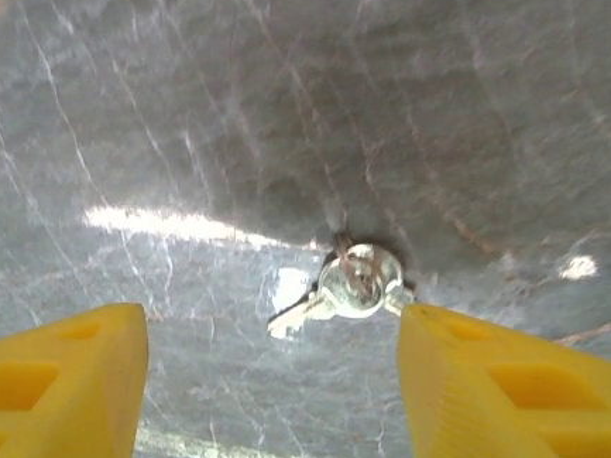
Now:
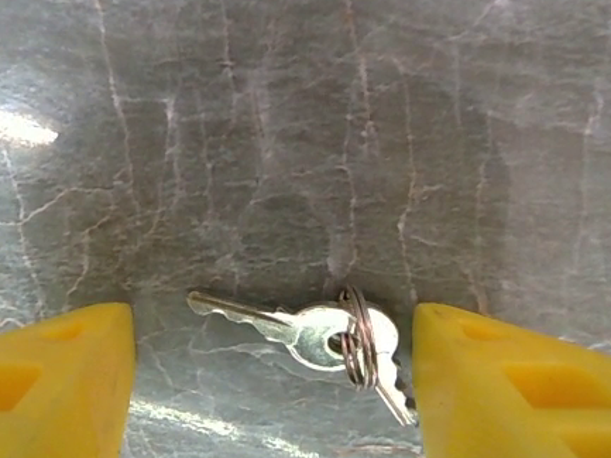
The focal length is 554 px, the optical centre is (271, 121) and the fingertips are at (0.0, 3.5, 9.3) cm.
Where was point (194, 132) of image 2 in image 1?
[206, 151]
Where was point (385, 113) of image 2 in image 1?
[323, 100]
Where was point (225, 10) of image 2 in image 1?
[197, 66]
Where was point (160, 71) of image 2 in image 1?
[174, 117]
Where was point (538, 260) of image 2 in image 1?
[490, 178]
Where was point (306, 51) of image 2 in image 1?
[255, 75]
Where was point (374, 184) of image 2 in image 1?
[336, 152]
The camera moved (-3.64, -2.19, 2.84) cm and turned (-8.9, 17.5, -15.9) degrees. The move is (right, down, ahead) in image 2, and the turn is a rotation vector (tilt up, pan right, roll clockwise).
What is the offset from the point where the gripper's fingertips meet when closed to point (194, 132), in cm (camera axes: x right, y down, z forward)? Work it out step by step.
Match in image 1: (206, 151)
Lens distortion: small
Corrected for the turn = (206, 151) rotated by (8.9, -17.5, 15.9) degrees = (29, 18)
Shift in x = 29 - 194 = -165 px
Pixels from centre = 29 - 271 = -242 px
Depth = (focal length · move right - pixels from centre · move ahead) / shift = (554 · (-3.64) - (-242) · 2.84) / (-165) = (-2016.56 - (-687.28)) / (-165) = -1329.28 / (-165) = 8.1 cm
Right of the camera = (x - centre x) · depth / focal length = (194 - 271) · 8.1 / 554 = -1.1 cm
Down from the camera = (y - centre y) · depth / focal length = (132 - 121) · 8.1 / 554 = 0.2 cm
Offset = (right, down, depth) - fingertips = (-1.1, 0.2, 8.1) - (0.0, 3.5, 9.3) = (-1.1, -3.3, -1.2) cm
Between the fingers? no
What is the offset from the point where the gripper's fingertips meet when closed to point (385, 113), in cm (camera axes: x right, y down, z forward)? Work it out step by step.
Match in image 1: (323, 100)
Lens distortion: small
Corrected for the turn = (323, 100) rotated by (8.9, -17.5, 15.9) degrees = (169, 4)
Shift in x = 169 - 385 = -216 px
Pixels from centre = 169 - 271 = -102 px
Depth = (focal length · move right - pixels from centre · move ahead) / shift = (554 · (-3.64) - (-102) · 2.84) / (-216) = (-2016.56 - (-289.68)) / (-216) = -1726.88 / (-216) = 8.0 cm
Right of the camera = (x - centre x) · depth / focal length = (385 - 271) · 8.0 / 554 = 1.6 cm
Down from the camera = (y - centre y) · depth / focal length = (113 - 121) · 8.0 / 554 = -0.1 cm
Offset = (right, down, depth) - fingertips = (1.6, -0.1, 8.0) - (0.0, 3.5, 9.3) = (1.6, -3.6, -1.3) cm
Between the fingers? no
